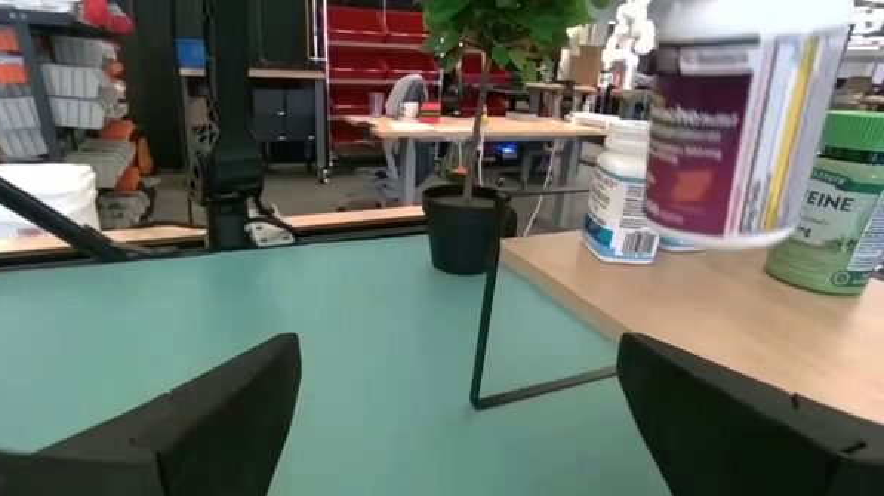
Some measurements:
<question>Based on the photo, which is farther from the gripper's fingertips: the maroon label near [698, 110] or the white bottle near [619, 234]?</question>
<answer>the white bottle</answer>
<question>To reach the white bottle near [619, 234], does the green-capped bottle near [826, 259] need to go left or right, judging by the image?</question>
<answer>left</answer>
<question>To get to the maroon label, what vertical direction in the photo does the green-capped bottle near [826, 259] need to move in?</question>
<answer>up</answer>
